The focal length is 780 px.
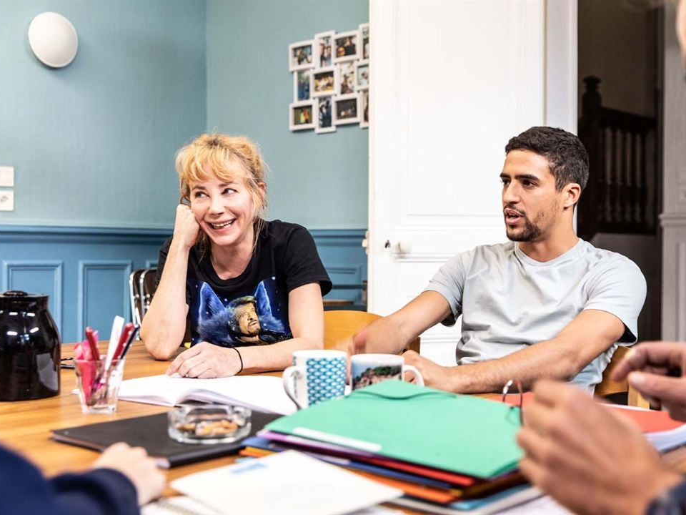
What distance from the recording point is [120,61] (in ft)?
14.3

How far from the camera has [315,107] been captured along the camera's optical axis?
4.22 meters

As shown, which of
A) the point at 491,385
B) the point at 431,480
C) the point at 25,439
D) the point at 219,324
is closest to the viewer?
the point at 431,480

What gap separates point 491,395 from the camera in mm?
1359

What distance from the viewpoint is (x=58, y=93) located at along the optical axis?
4.06 m

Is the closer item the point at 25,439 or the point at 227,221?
the point at 25,439

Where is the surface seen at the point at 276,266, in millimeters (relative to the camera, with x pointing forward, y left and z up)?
(2016, 170, -23)

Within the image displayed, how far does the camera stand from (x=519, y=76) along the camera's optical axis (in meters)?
3.31

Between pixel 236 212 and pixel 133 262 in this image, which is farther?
pixel 133 262

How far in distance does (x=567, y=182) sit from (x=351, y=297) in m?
2.15

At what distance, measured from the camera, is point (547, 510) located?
0.76 metres

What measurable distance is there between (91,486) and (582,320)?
1.24 m

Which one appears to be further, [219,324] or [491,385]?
[219,324]

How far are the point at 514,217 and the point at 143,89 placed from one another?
3.09 m

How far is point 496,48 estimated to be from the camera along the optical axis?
3289 mm

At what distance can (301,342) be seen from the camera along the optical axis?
173 cm

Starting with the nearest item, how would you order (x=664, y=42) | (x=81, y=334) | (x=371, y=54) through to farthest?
(x=371, y=54) → (x=81, y=334) → (x=664, y=42)

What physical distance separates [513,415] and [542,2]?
2.82 m

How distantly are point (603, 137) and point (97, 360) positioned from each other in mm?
5277

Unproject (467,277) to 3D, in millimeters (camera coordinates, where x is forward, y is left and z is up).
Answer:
(1995, -318, -52)

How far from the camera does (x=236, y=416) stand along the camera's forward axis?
3.17ft

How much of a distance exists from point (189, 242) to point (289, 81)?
256 cm

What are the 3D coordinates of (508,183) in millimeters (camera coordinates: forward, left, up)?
(2017, -427, 191)
